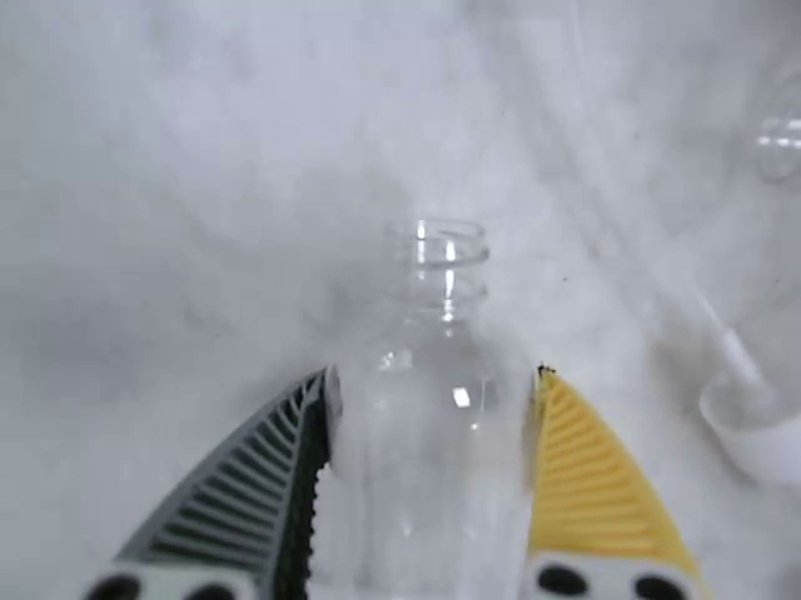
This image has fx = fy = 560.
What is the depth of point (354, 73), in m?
0.12
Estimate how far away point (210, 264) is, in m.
0.13
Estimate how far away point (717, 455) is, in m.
0.14
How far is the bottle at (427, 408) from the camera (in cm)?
13.2
